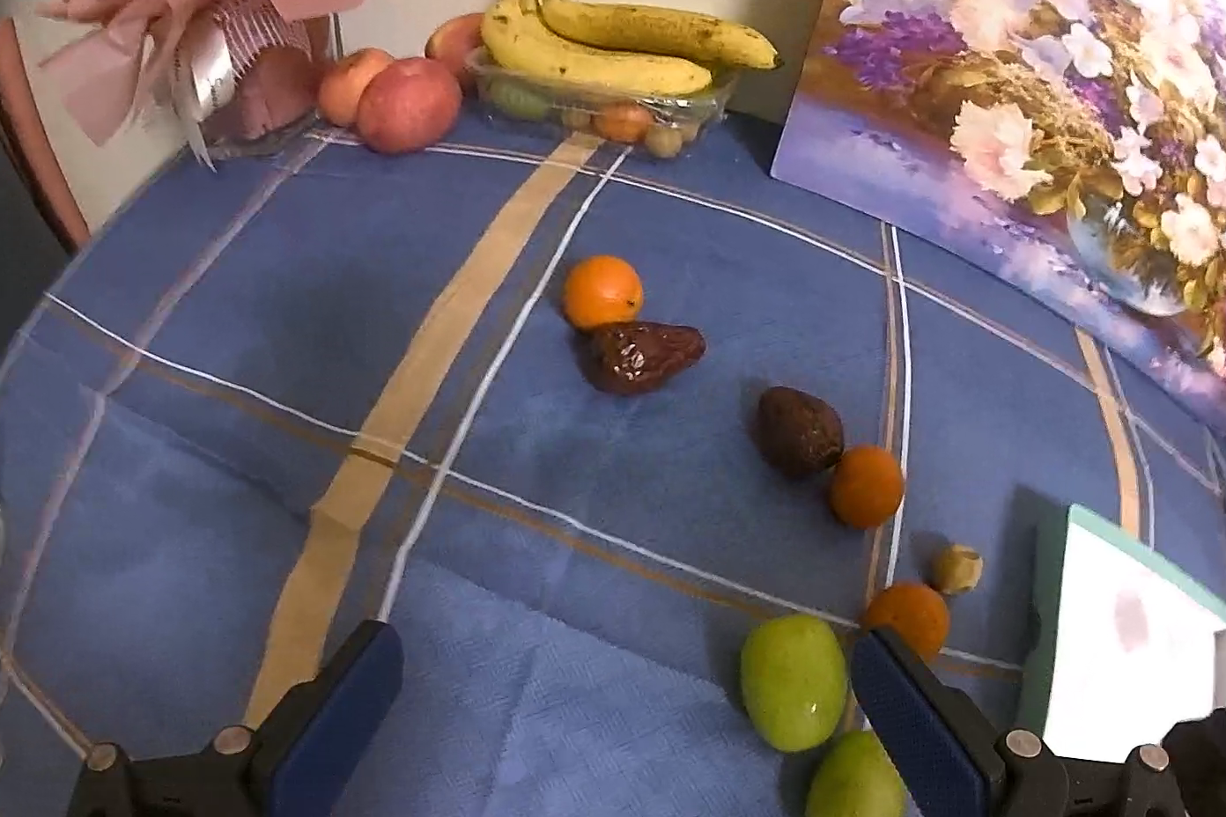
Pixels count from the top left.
**Question:** Does the brown fruit at [636, 357] need to move down or up in the image so that it reaches the round green fruit at [792, 659]?
a) down b) up
**Answer:** a

**Question:** Is the brown fruit at [636, 357] narrow enough for the fingers, given they open to 5.5 cm?
a) Yes b) No
**Answer:** a

